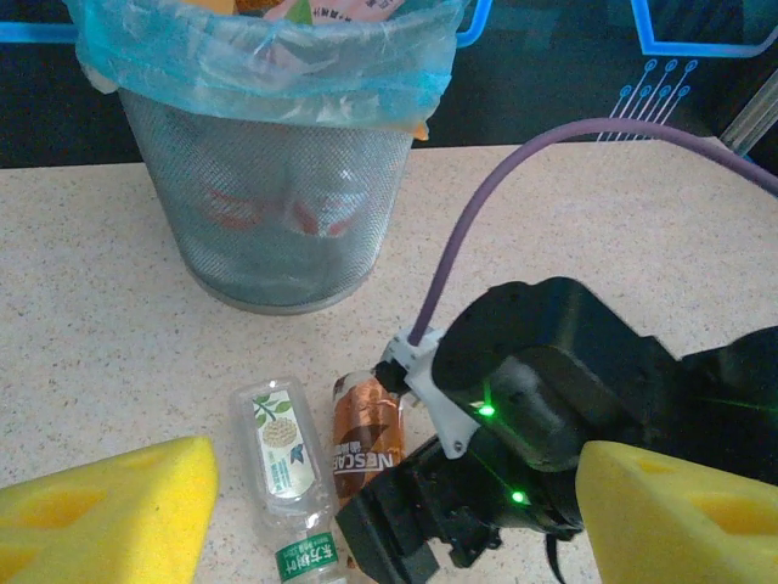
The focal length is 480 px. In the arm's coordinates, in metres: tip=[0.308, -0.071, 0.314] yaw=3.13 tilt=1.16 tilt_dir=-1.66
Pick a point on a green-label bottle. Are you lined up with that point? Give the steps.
Green-label bottle: pixel (286, 467)
Where the gripper would land if lowered straight down: below the picture
Offset right in the picture ≈ -0.033 m
Offset up in the picture ≈ 0.076 m
Picture right, in the arm's axes = (cos(yaw), sin(yaw)) = (cos(3.13), sin(3.13)) = (-1.000, 0.012)
Picture up, in the arm's axes = (-sin(yaw), cos(yaw)) = (-0.012, -1.000)
Move = offset right * picture right + offset up * picture up = -0.033 * (-1.000, 0.012) + 0.076 * (-0.012, -1.000) = (0.032, -0.076) m
Goal = tip + move = (0.308, -0.071) + (0.032, -0.076) = (0.340, -0.147) m
Length of the move = sqrt(0.032^2 + (-0.076)^2) = 0.082 m
Lined up (within 0.02 m)? 0.082 >= 0.02, so no
